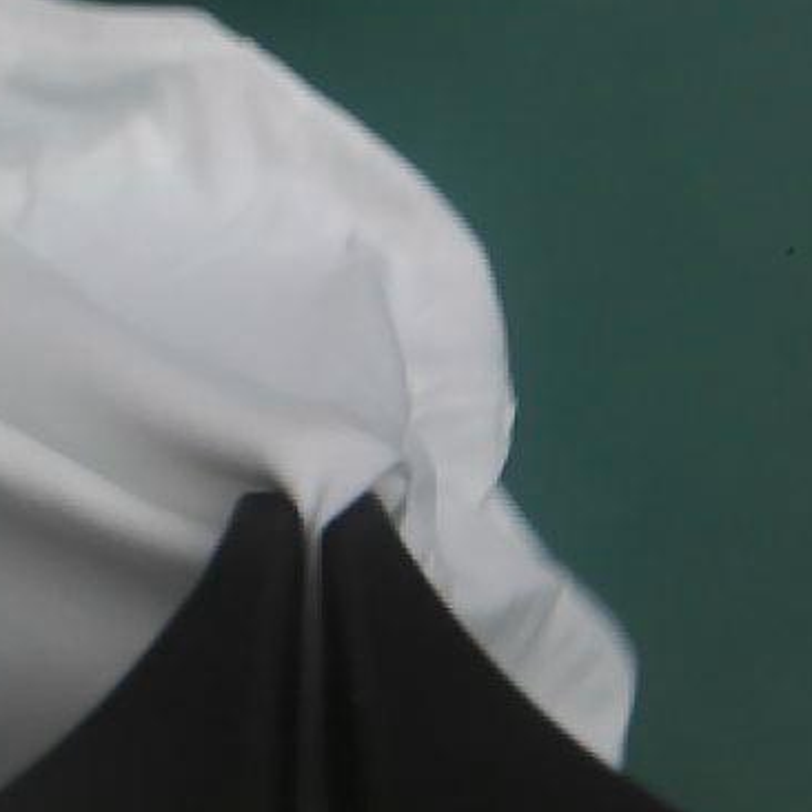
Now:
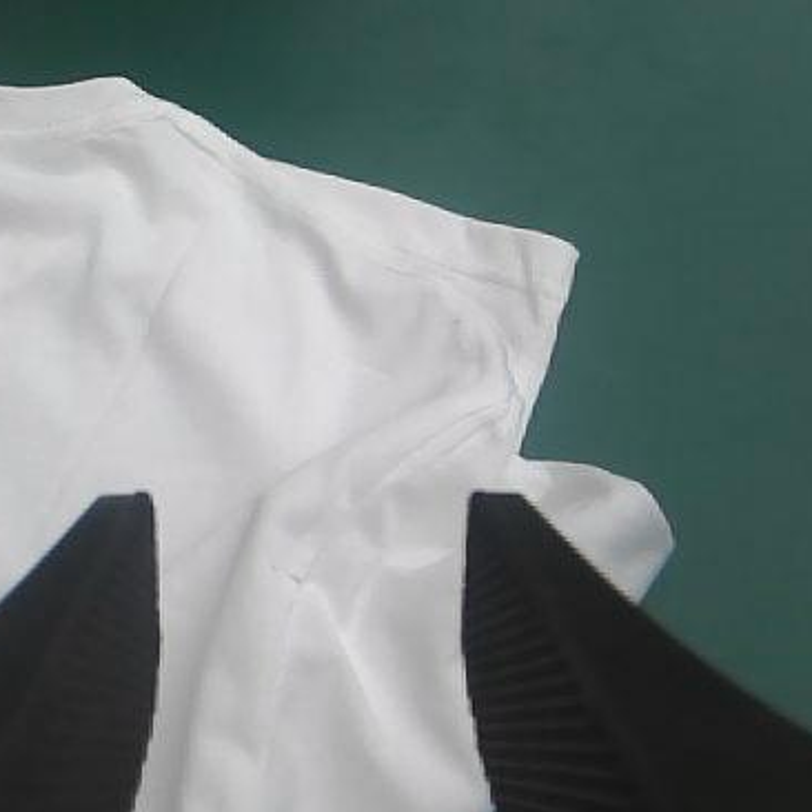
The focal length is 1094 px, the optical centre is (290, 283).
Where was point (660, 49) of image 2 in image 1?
[595, 424]
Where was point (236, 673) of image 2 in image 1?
out of view
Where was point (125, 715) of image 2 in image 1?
on the gripper
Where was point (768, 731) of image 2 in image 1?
on the gripper
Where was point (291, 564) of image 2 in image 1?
out of view
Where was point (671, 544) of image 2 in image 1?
out of view
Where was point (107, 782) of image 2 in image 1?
on the gripper
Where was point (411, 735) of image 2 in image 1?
out of view
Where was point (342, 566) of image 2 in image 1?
out of view
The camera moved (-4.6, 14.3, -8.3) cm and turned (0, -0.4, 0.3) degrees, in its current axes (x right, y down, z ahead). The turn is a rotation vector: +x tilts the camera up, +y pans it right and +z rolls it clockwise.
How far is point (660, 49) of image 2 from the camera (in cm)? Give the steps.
In image 1: (595, 424)
Lens distortion: small
Corrected for the turn = (595, 424) rotated by (0, 0.4, -0.3) degrees = (604, 423)
Parallax in y = 423 - 49 = 374 px
Pixels from centre = 423 - 283 = 140 px
Depth = (focal length · move down - pixels from centre · move ahead) / parallax = (1094 · 14.3 - 140 · (-8.3)) / 374 = (15644.2 - (-1162)) / 374 = 16806.2 / 374 = 44.9 cm
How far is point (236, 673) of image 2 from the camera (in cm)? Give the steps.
In image 1: out of view, so can't triangulate
Depth by eye ≈ 32.0 cm
